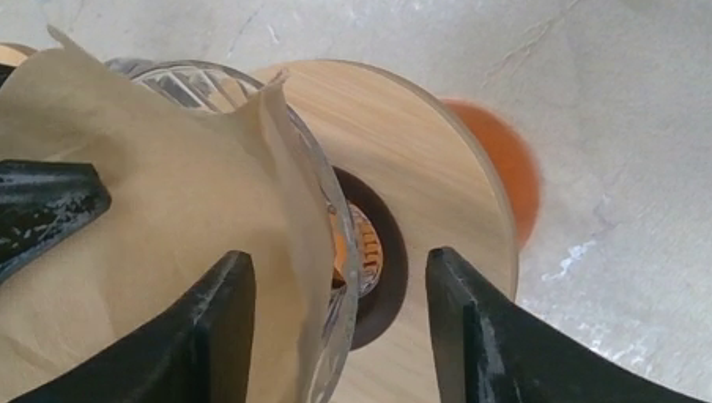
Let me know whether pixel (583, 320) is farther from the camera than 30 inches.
No.
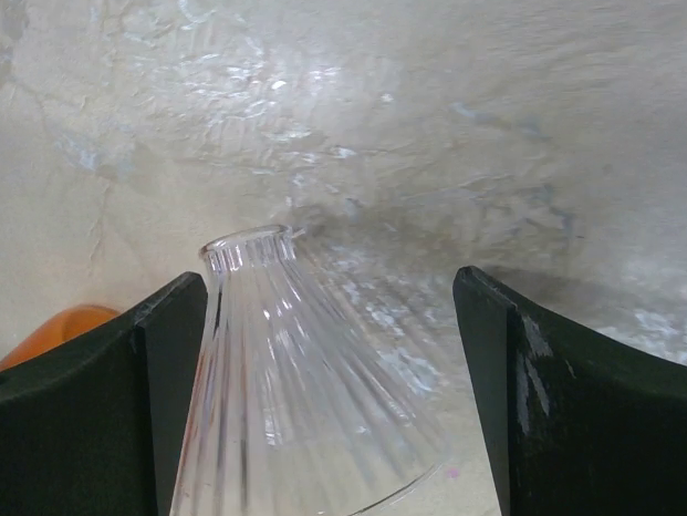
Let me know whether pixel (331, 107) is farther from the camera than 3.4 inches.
Yes.
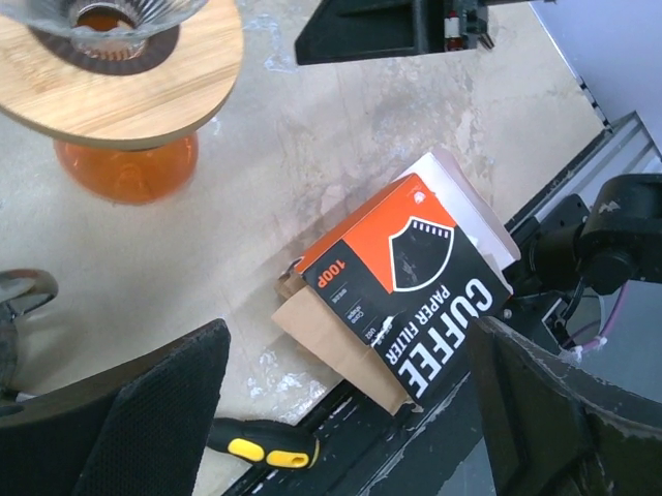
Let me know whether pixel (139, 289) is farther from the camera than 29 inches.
No.
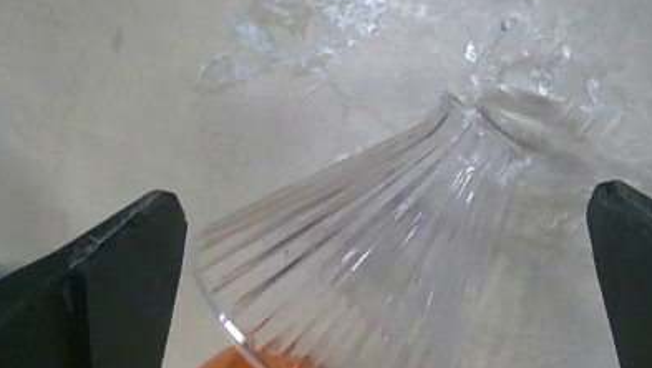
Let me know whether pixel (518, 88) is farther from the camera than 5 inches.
Yes.
